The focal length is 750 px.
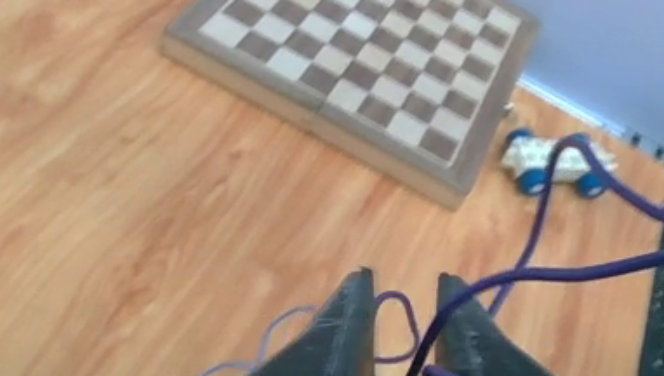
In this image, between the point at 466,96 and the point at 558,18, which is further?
the point at 558,18

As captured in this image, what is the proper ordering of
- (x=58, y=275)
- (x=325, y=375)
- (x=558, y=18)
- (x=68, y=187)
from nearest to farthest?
(x=325, y=375)
(x=58, y=275)
(x=68, y=187)
(x=558, y=18)

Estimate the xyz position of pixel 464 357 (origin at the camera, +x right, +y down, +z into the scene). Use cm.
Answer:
(1.8, 2.3, 9.8)

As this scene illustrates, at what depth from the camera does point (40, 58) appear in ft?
2.036

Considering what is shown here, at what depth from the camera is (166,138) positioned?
1.984ft

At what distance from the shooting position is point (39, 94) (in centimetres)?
59.9

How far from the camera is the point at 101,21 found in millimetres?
663

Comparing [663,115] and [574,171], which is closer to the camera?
[574,171]

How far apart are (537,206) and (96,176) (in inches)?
13.63

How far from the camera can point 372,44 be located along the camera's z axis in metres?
0.704

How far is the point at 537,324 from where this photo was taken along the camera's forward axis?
0.592 metres

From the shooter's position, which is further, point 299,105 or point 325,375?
point 299,105

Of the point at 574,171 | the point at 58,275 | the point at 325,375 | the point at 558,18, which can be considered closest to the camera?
the point at 325,375

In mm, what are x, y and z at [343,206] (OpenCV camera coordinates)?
(11, 15, 611)

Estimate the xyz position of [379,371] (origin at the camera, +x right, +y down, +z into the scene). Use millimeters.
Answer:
(35, 130, 530)

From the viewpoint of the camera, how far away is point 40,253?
52.0 cm

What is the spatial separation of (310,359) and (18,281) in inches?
17.85

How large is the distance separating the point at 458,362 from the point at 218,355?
0.429 metres

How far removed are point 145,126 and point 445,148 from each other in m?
0.248

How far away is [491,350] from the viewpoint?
0.328 feet

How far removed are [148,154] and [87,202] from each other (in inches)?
2.49

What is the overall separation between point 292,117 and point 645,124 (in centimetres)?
43.9

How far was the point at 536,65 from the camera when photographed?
849 millimetres
